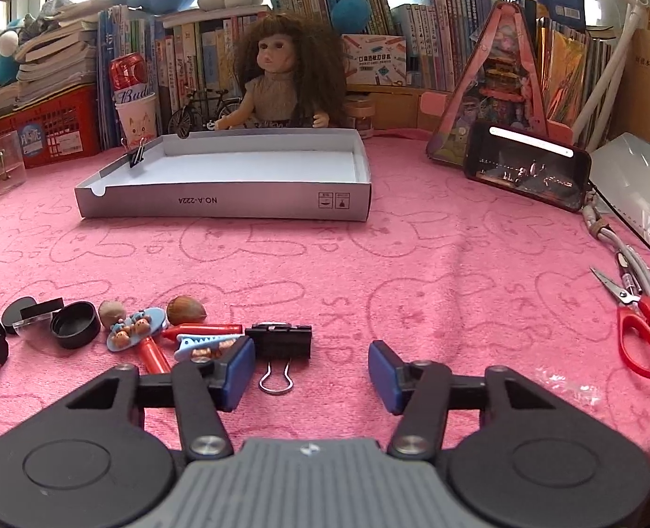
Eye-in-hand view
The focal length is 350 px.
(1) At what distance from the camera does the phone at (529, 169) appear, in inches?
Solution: ~14.6 in
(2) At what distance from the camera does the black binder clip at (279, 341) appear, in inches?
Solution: ~6.6 in
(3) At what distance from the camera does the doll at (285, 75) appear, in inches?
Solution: ~19.2 in
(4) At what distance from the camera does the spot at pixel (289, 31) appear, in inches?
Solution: ~17.1 in
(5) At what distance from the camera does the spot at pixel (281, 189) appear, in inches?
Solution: ~11.3 in
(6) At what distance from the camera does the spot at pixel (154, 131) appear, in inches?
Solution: ~22.0 in
